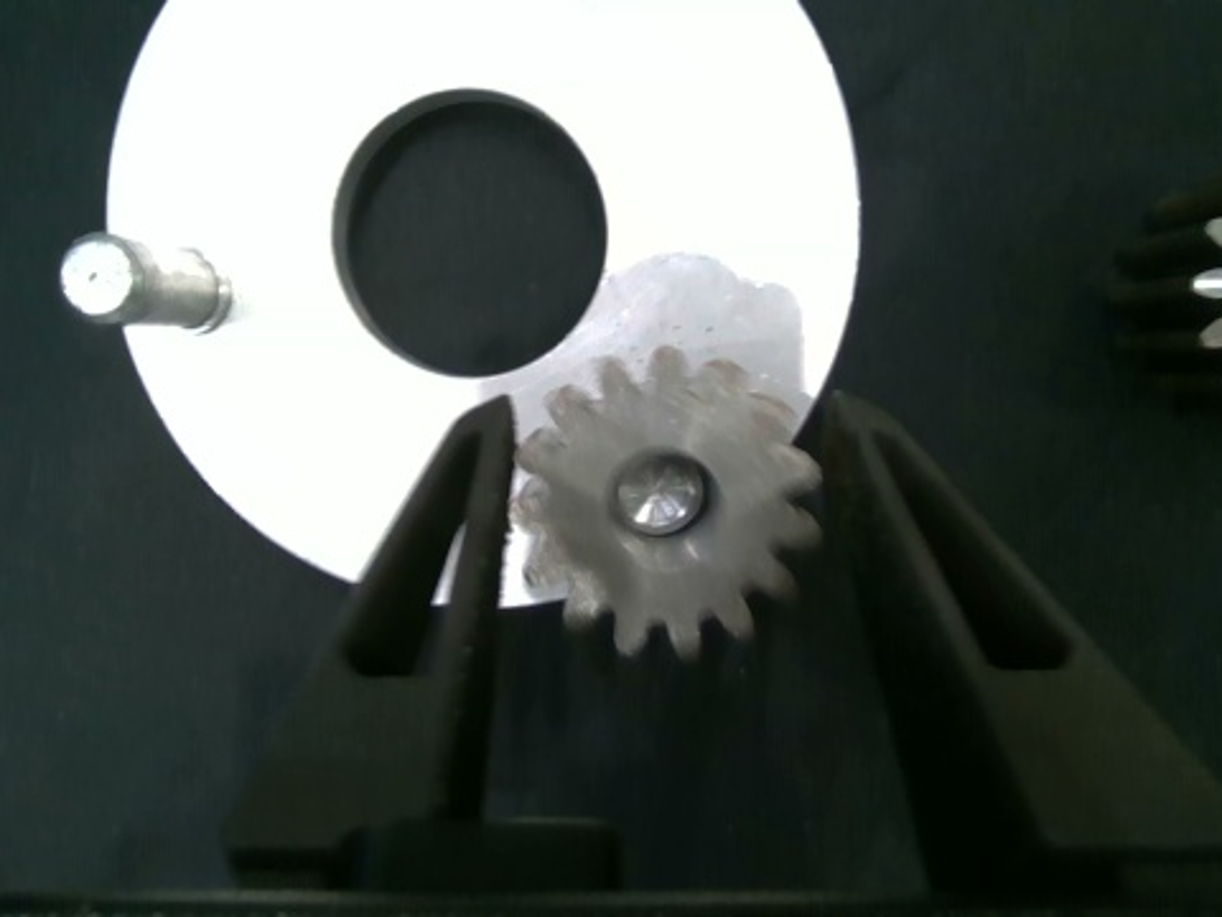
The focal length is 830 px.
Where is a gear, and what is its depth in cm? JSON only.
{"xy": [658, 510], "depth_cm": 11.2}
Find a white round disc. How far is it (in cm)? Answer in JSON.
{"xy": [686, 85], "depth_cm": 14.0}
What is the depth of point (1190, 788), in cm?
6.5
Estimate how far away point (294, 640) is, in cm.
16.8
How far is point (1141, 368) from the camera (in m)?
0.146
